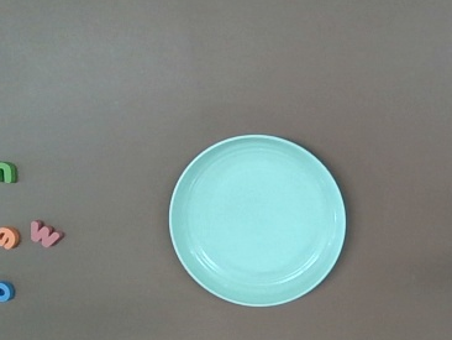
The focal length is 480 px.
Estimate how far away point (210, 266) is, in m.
0.567
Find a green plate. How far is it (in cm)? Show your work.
Position in the image: (256, 218)
Endpoints: (168, 221), (346, 221)
Size in the image = 346 − 168 = 178 px
Actual size ≈ 20.1 cm
Distance from the camera = focal length × actual size ÷ size in the image = 480 × 20.1 ÷ 178 = 54.2 cm
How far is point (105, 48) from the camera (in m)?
0.529
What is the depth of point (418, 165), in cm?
54.3
